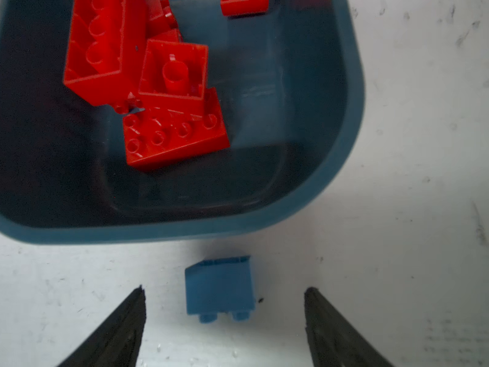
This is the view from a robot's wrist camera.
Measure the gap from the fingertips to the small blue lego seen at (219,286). ~0.6 centimetres.
